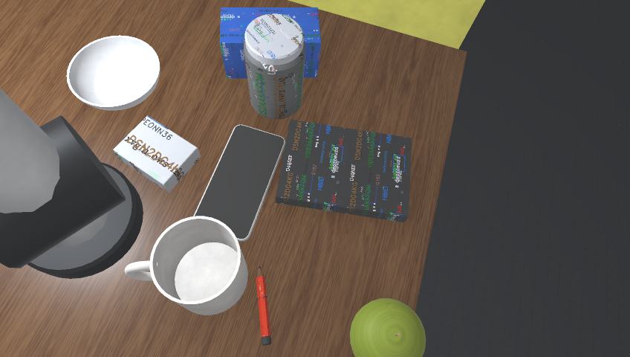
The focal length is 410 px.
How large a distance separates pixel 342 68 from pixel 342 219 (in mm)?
253

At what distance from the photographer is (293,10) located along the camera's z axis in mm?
594

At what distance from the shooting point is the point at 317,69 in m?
0.625

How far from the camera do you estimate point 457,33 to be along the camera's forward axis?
0.802 meters

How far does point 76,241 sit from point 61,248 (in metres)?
0.023

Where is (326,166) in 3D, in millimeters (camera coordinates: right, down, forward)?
(16, -17, 556)

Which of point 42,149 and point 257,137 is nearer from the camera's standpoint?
point 42,149

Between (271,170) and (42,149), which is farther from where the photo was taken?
(271,170)

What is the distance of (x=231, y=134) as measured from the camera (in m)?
0.583

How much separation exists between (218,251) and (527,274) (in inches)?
44.76

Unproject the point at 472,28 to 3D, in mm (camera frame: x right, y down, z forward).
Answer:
(660, -626, 1724)

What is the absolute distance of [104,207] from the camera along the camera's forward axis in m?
0.430

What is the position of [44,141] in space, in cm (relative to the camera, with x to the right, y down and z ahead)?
(-24.1, -3.3, 36.7)

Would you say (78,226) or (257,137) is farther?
(257,137)

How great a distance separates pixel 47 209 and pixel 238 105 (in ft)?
0.968

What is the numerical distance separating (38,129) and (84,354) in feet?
0.850

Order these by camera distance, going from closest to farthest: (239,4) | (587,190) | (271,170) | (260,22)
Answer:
(260,22) → (271,170) → (239,4) → (587,190)

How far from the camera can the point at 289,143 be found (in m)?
0.567

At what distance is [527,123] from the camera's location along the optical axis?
1543 mm

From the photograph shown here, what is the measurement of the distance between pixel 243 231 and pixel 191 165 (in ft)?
0.395

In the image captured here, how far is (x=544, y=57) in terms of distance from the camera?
1685mm

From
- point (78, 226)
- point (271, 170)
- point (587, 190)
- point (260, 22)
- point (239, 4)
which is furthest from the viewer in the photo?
point (587, 190)

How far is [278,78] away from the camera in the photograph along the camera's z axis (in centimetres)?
51.5
